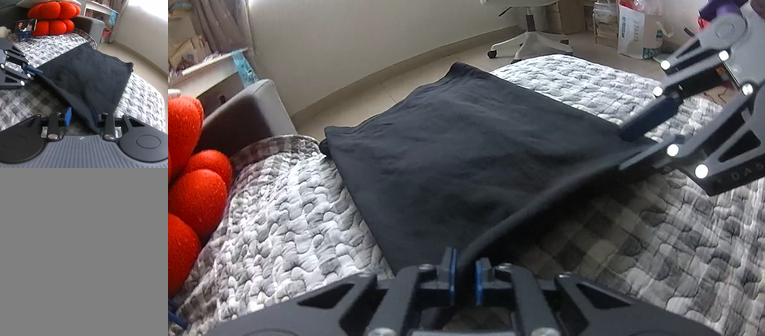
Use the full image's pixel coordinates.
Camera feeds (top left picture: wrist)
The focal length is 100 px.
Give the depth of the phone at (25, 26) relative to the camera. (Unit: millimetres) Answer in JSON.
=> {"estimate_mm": 414}
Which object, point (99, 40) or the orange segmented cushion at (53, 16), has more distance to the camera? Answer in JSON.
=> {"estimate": "point (99, 40)"}
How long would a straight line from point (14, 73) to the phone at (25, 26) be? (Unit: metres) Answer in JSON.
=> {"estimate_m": 0.465}
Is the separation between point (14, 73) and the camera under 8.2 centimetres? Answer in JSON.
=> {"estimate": false}
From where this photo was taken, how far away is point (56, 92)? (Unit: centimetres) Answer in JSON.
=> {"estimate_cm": 20.5}
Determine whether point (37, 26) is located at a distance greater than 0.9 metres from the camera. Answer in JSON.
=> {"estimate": false}
